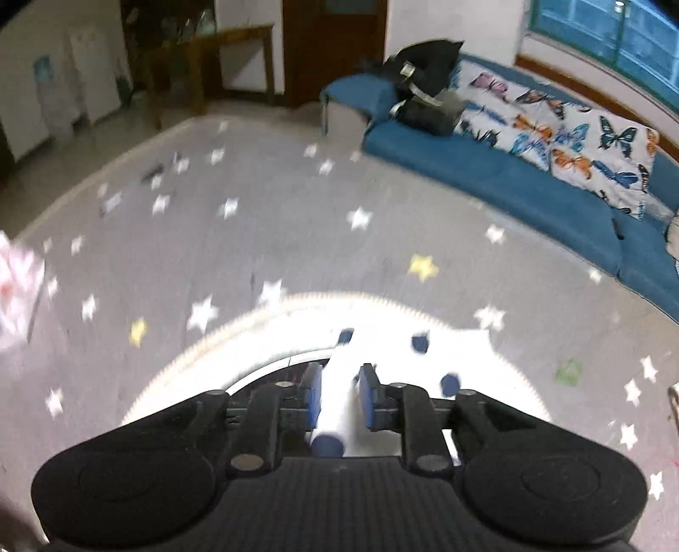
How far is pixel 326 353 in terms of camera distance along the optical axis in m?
0.212

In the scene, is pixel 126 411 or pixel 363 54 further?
pixel 363 54

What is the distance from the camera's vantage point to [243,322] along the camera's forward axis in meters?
0.225

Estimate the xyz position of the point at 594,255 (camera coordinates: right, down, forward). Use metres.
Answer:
(0.899, -0.142, 0.841)

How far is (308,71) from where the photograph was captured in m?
2.013

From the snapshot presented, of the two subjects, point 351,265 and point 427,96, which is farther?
point 427,96

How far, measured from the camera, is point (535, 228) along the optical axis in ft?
3.041

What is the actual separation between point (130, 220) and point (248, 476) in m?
0.356

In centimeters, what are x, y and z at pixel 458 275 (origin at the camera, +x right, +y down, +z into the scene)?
(10.2, -1.7, 25.8)

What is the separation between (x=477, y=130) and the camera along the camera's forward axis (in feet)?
3.946

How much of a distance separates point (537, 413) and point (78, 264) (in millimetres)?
447

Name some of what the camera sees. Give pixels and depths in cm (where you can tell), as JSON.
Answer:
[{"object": "blue sofa", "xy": [509, 178], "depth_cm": 101.3}, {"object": "spotted cloth", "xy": [340, 408]}, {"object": "black bag", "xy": [425, 85], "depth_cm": 112.9}]

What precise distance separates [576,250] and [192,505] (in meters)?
1.214

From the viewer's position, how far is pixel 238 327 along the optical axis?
0.222 m

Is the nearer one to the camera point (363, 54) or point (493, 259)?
point (493, 259)

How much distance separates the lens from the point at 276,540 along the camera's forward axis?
35 mm

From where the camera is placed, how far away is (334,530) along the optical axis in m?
0.038

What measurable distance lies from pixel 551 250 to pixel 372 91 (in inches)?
43.21
